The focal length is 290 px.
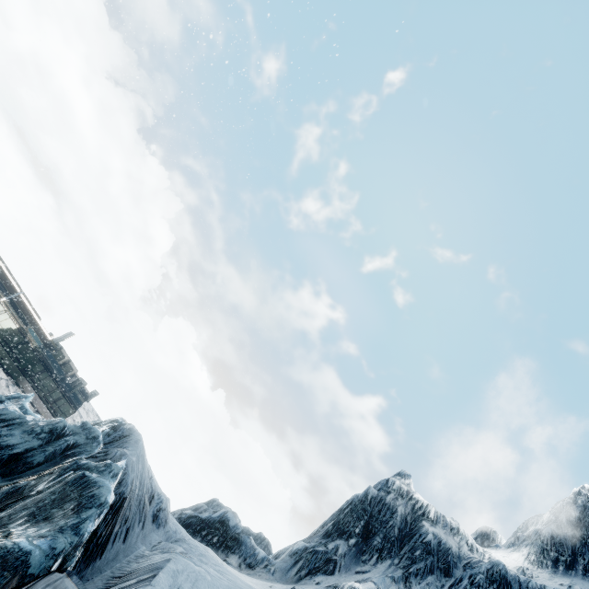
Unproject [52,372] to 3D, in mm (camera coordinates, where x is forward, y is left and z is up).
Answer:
(31953, 26212, -8438)

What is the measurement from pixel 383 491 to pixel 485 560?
22.4 feet

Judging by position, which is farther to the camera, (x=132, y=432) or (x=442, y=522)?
(x=442, y=522)

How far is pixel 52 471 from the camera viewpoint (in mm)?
6242

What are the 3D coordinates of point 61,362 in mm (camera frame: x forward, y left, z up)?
(34344, 27207, -7888)

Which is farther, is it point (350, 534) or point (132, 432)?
point (350, 534)

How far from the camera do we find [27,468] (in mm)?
6594

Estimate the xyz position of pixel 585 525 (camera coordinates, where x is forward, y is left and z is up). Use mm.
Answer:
(20969, -20739, -16415)

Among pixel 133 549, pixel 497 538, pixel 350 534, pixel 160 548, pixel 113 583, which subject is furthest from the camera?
pixel 497 538

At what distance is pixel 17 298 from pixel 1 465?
3530 centimetres

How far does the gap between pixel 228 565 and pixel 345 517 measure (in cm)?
831

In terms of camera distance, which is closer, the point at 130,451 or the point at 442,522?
the point at 130,451

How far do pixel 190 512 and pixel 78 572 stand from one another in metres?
13.1

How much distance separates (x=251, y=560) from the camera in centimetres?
1620

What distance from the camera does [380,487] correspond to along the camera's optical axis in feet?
74.3

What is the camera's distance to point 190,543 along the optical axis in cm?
1101

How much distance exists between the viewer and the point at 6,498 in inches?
220

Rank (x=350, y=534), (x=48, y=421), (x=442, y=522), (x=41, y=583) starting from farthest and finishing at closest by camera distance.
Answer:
(x=442, y=522)
(x=350, y=534)
(x=48, y=421)
(x=41, y=583)

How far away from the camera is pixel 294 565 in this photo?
54.4ft

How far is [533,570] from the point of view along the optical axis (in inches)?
723

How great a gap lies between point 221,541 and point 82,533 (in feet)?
48.5

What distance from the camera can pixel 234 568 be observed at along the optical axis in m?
15.5

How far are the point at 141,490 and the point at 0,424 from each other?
437 centimetres
